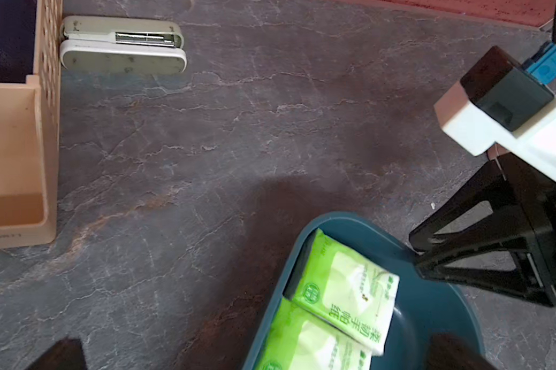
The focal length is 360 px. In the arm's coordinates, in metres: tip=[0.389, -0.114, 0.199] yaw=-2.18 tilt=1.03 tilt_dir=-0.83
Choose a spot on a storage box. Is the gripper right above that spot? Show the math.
Storage box: at (413, 331)
Where the gripper would land: (163, 363)
Offset right in the picture: about 0.206 m
Offset up in the picture: about 0.023 m
Picture right, in the arm's axes = (cos(yaw), sin(yaw)) = (cos(-2.18), sin(-2.18)) = (-0.572, -0.820)
Picture up, in the arm's axes = (-sin(yaw), cos(yaw)) = (0.820, -0.572)
Move = offset right * picture right + offset up * picture up = 0.206 * (-0.572, -0.820) + 0.023 * (0.820, -0.572) = (-0.099, -0.182) m
New position = tip + move = (0.389, -0.114) + (-0.099, -0.182) = (0.290, -0.296) m
Length of the move = sqrt((-0.099)^2 + (-0.182)^2) = 0.207 m
Lined up (within 0.02 m)? 0.207 >= 0.02, so no
